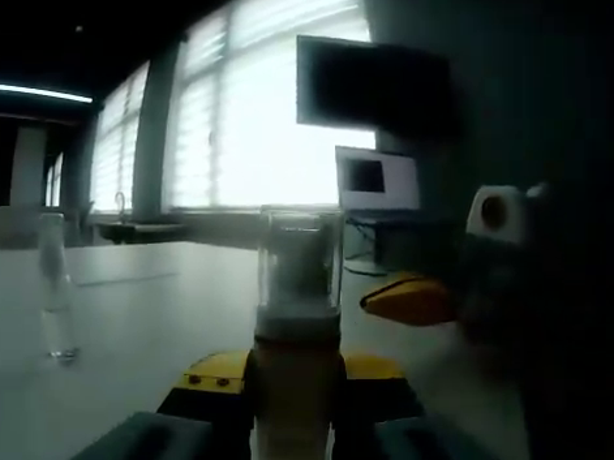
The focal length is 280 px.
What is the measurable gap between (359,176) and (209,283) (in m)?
0.655

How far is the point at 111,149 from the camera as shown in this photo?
2.879 meters

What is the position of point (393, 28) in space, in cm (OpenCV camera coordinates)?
(47.1, -103.3, 109.8)

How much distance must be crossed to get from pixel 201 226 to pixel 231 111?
0.839 m

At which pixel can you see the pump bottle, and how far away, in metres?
(296, 421), 0.087 metres

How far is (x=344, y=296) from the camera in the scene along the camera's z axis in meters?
0.427

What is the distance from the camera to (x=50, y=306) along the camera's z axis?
14.0 centimetres

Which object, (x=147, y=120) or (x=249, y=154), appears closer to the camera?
(x=249, y=154)

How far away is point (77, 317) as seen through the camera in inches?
9.07

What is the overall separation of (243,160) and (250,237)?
0.500 metres

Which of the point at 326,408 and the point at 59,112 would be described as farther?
the point at 59,112

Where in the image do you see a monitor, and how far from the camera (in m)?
(380, 179), 0.973 m

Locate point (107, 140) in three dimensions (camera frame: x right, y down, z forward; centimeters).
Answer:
(-273.7, -127.7, 296.6)

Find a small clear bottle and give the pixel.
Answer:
[56, 295]

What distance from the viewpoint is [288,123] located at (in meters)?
1.519

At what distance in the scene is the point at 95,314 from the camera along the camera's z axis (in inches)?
9.98

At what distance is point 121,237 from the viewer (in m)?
1.682

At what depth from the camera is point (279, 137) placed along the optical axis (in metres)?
1.553

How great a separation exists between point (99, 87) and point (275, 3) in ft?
11.184

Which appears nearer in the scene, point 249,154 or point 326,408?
point 326,408
